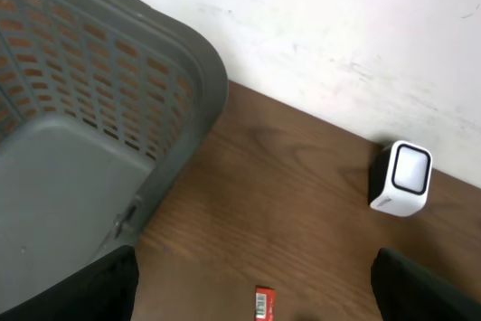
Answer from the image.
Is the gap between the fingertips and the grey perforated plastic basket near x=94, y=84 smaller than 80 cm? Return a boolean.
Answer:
True
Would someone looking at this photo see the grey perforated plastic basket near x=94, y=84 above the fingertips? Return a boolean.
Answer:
True
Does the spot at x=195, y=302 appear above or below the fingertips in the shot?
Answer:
Below
